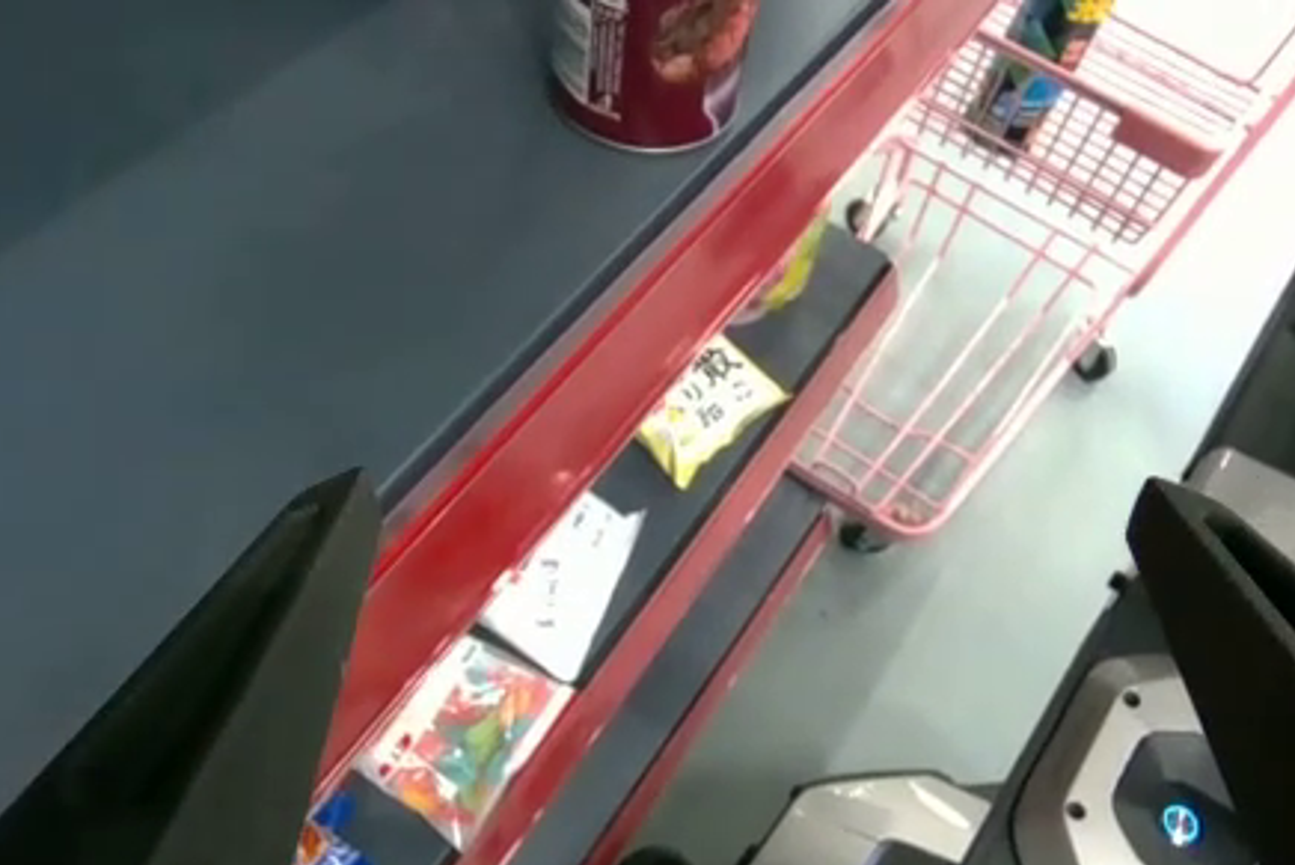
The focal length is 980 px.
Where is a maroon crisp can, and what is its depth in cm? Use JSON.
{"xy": [646, 54], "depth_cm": 29.6}
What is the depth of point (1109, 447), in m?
1.517
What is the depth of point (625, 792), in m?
1.030
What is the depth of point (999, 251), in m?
1.639
